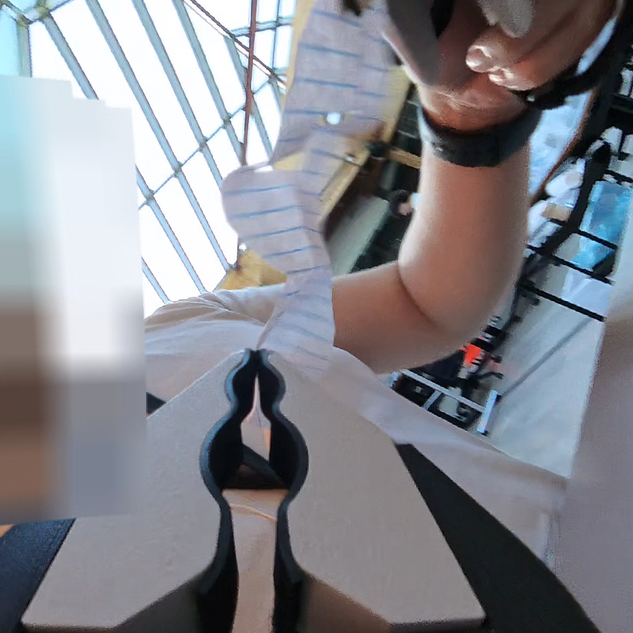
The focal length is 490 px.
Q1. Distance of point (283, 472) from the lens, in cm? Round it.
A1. 11

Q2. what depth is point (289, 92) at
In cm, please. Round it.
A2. 13

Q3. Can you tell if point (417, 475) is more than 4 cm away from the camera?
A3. Yes.

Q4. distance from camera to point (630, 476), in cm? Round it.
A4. 22

